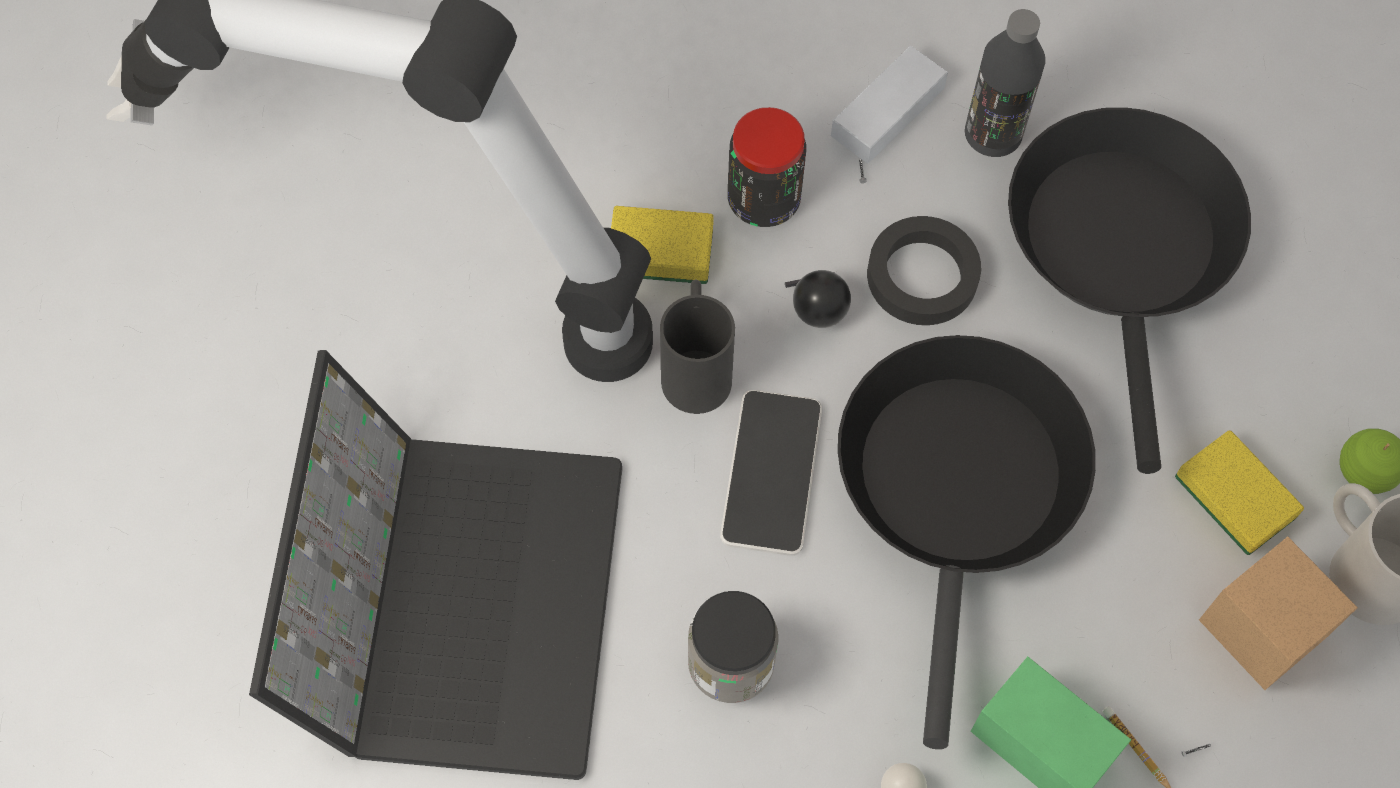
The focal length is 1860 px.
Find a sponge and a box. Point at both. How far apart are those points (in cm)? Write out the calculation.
Sponge: at (670, 241), depth ≈ 183.3 cm
Box: at (1276, 612), depth ≈ 162.1 cm
Offset across the image ≈ 63.1 cm
Depth offset = 183.3 - 162.1 = 21.2 cm
Straight-line distance = √(offset across the image² + depth offset²) = √(63.1² + 21.2²) = 66.6 cm
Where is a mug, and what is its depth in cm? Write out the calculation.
Location: (1362, 559)
Opposite edges: (1364, 487), (1364, 620)
Size in pixels = 620 - 487 = 133 px
True size ≈ 12.7 cm
Distance from the camera = focal length × true size / size in pixels = 1860 × 12.7 / 133 = 177.6 cm
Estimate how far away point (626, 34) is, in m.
1.975
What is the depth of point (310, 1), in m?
1.479
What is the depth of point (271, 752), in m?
1.646
